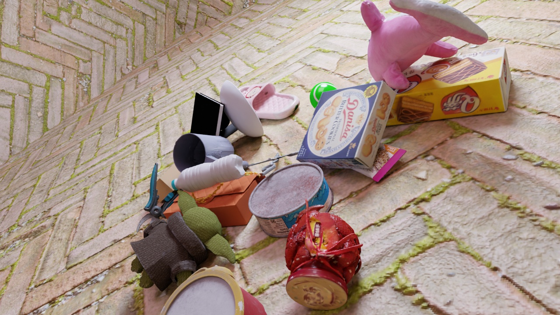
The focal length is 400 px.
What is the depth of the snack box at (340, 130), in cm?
68.4
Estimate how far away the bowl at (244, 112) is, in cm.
91.6
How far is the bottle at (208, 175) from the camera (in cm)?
70.8
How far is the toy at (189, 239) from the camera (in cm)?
64.2
